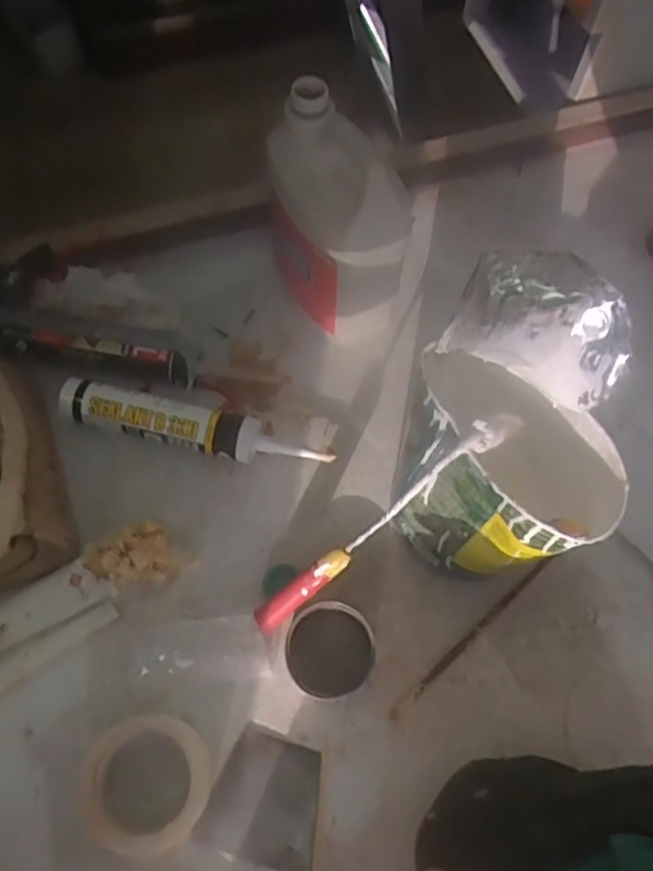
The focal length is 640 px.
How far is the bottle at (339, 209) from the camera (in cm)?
69.4
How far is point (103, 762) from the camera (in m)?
0.535
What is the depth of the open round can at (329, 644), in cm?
61.8
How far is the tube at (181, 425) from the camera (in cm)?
69.9
